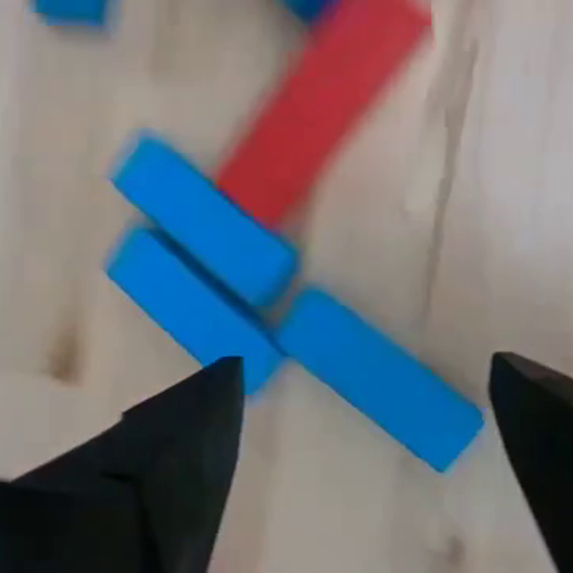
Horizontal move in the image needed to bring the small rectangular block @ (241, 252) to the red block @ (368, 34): right.
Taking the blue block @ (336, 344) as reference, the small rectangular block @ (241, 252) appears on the left side in the photo.
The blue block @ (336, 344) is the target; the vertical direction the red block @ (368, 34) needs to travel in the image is down.
